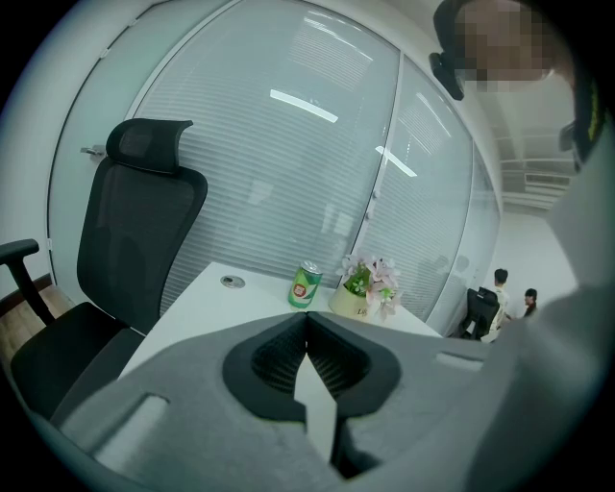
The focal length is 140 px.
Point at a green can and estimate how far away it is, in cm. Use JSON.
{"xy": [308, 276], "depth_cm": 33.6}
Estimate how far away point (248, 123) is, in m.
0.395
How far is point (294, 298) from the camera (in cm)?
34.9
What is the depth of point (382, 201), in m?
0.599
